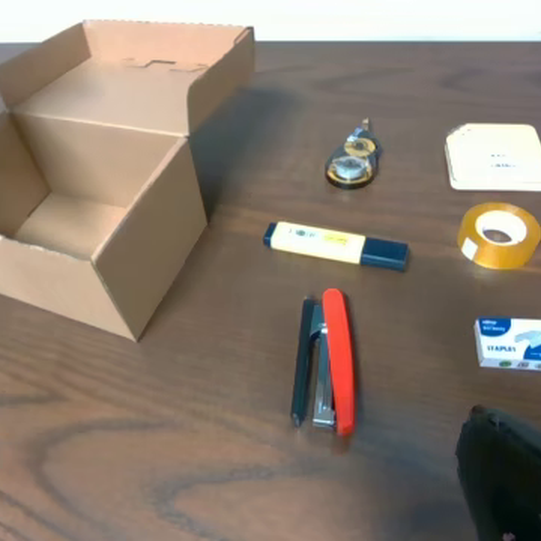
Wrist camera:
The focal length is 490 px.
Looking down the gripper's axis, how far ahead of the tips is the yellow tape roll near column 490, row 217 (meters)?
0.296
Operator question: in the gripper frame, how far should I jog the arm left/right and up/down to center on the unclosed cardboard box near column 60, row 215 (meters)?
0.162 to the left and 0.086 down
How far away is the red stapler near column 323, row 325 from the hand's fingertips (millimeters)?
263
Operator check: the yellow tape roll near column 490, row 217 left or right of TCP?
right
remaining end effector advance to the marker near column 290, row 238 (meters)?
0.311
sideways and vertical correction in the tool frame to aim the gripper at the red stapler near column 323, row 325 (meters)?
0.074 to the right and 0.109 down
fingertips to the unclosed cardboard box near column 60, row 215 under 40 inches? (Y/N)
Y.
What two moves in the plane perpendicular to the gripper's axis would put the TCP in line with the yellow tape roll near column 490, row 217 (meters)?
0.214 to the right and 0.051 down
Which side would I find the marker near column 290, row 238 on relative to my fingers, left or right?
right
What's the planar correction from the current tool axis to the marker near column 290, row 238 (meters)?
0.059 to the right and 0.076 down
